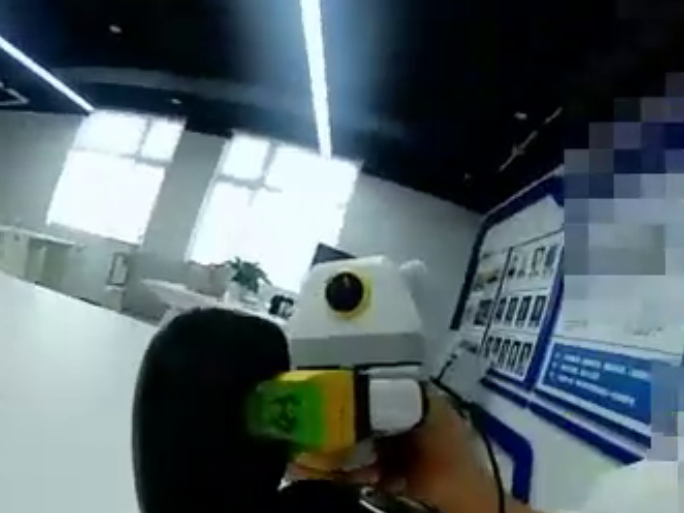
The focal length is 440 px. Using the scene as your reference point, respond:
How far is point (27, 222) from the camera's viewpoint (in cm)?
460.3

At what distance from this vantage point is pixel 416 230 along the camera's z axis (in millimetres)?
4891

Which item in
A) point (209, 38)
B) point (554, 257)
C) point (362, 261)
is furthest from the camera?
point (209, 38)

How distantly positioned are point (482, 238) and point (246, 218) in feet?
8.593

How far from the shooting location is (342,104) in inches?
151.80

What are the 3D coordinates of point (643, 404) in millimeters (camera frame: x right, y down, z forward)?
(1241, 534, 1392)

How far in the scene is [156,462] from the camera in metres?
0.081

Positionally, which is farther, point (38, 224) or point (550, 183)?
point (38, 224)

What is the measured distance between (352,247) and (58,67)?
4.039 meters

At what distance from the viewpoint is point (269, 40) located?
3.119m

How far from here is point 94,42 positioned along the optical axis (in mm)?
3352

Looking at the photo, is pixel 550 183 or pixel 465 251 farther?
pixel 465 251

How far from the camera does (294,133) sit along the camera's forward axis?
15.730 feet

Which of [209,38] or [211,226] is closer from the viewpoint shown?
[209,38]

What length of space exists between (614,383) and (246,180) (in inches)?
167.02

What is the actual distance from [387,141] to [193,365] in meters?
4.402

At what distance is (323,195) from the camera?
16.121 ft

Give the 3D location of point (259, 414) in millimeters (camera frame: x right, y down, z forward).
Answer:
(-22, 41, 107)

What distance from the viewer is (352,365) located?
0.227m

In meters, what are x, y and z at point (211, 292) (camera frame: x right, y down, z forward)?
(-0.831, 0.214, 2.699)

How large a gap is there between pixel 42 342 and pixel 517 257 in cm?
347.6

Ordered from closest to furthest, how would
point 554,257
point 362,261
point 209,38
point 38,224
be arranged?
point 362,261
point 554,257
point 209,38
point 38,224

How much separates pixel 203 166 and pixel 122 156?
3.639 feet
